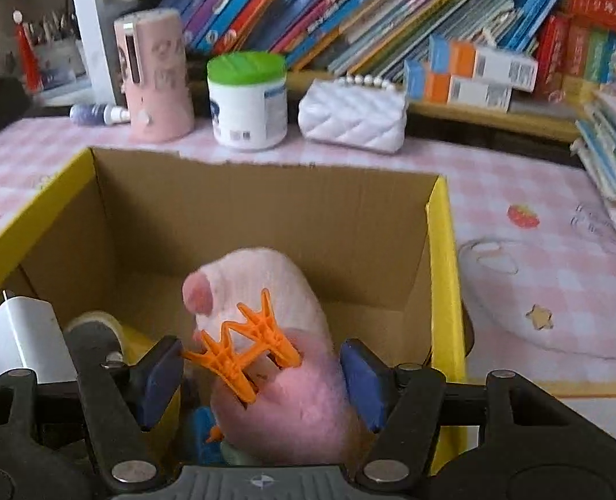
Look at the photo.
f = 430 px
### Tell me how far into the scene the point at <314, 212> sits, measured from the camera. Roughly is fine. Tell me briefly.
27 cm or so.

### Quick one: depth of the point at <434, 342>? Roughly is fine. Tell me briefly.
18 cm, roughly.

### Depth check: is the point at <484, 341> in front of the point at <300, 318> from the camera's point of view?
No

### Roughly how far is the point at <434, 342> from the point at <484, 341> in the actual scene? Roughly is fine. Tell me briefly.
roughly 15 cm

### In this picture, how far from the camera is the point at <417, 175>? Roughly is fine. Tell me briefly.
25 cm or so.

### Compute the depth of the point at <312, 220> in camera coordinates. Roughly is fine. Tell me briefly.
28 cm from the camera.

